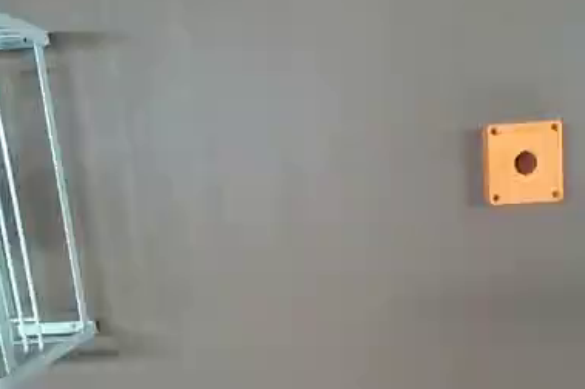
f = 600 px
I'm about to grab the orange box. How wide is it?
Just about 0.076m.
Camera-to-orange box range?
The camera is 0.579m from the orange box.
